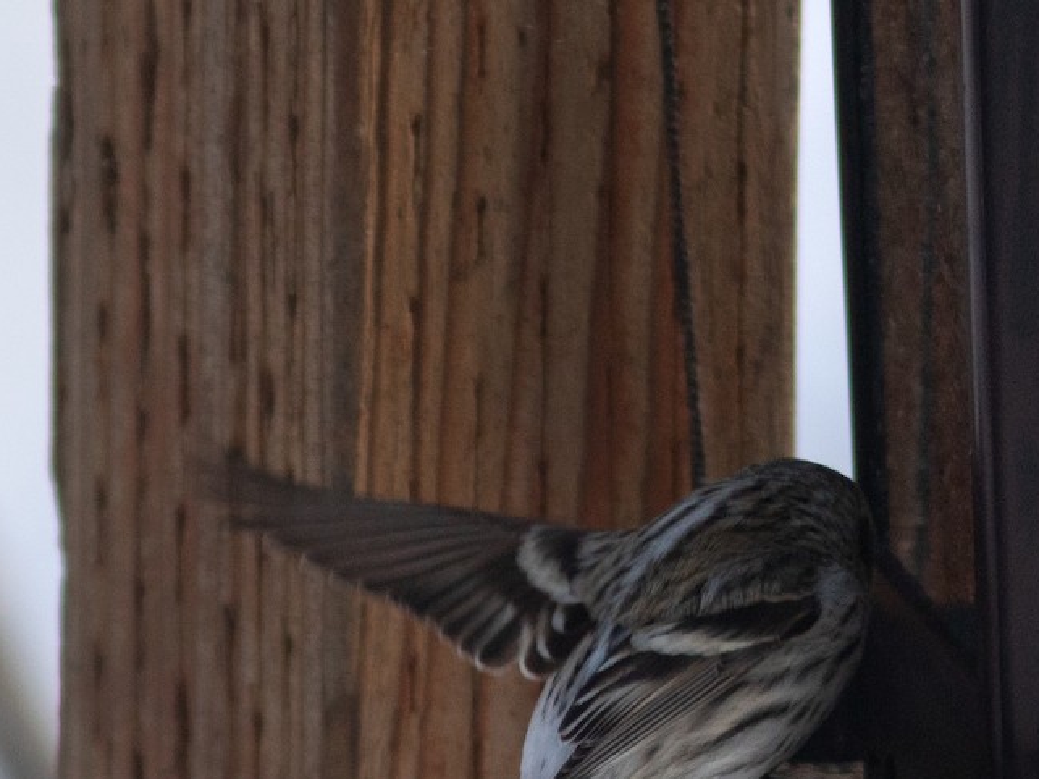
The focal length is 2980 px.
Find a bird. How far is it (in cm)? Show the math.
Location: (614, 661)
Endpoints: (480, 668), (863, 585)
Size in pixels = √((863 − 480)² + (668 − 585)²) = 392 px
True size ≈ 5.7 cm
Distance = focal length × true size ÷ size in pixels = 2980 × 5.7 ÷ 392 = 43.3 cm
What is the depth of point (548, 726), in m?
0.428
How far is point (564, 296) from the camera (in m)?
0.415
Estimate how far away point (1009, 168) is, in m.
0.331
